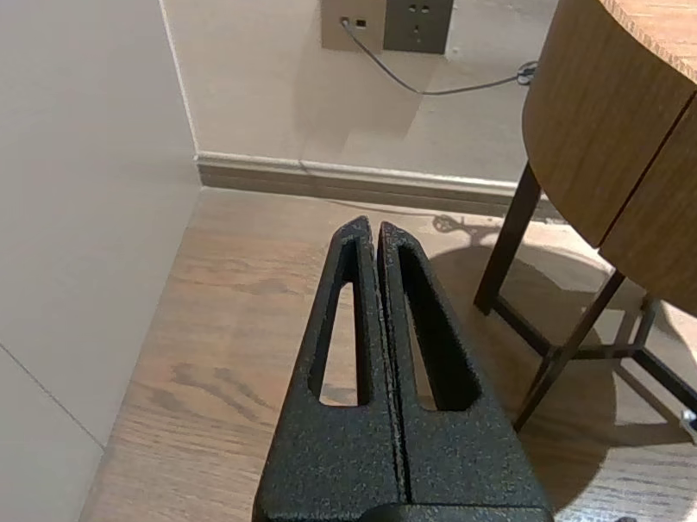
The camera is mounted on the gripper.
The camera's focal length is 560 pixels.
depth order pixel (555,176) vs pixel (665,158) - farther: pixel (555,176)
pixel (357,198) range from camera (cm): 94.8
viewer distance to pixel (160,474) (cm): 66.3
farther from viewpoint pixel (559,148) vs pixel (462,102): pixel (462,102)
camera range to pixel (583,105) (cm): 38.3
